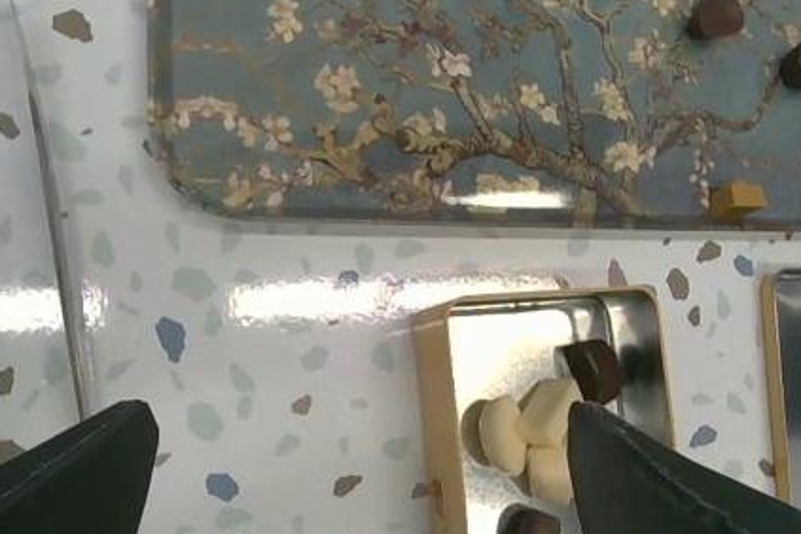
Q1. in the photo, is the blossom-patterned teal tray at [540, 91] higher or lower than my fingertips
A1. Higher

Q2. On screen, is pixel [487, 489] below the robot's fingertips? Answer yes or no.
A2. Yes

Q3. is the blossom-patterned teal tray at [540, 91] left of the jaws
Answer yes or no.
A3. No

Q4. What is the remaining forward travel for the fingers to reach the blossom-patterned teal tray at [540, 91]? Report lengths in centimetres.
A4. 27.7 cm

